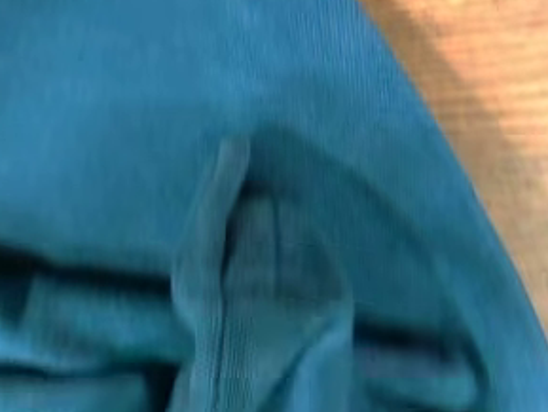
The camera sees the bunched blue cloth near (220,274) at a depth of 16.5 cm.
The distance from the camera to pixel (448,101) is 15.3 cm.
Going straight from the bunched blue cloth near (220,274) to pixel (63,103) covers 6.2 cm.
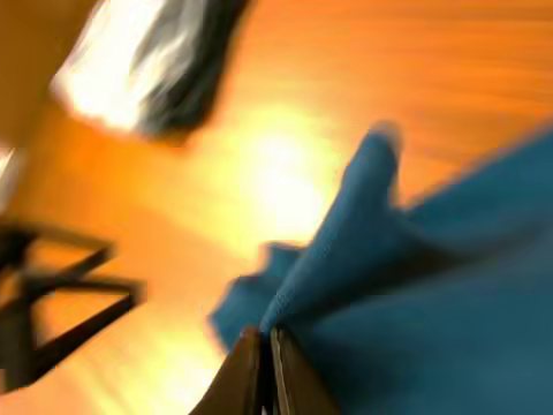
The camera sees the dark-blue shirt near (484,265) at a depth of 29.4 cm.
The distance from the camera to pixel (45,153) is 70.1 cm.
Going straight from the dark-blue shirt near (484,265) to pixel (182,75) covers 40.4 cm.
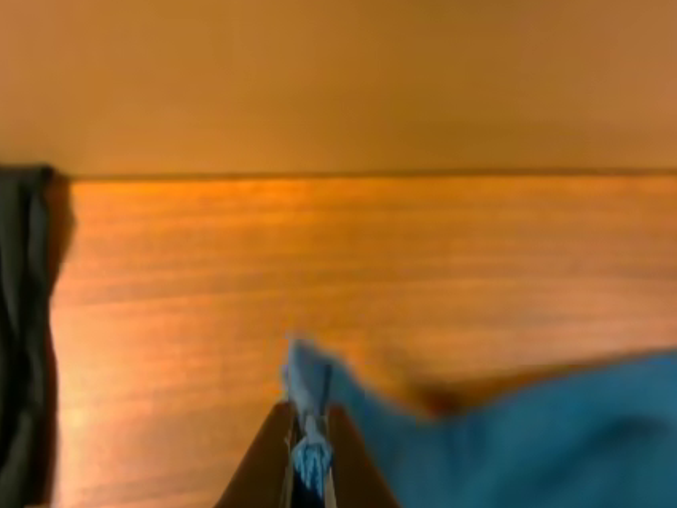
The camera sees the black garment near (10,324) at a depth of 34.5 cm.
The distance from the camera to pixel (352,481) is 6.5 cm.
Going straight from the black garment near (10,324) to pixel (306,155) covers 24.4 cm.
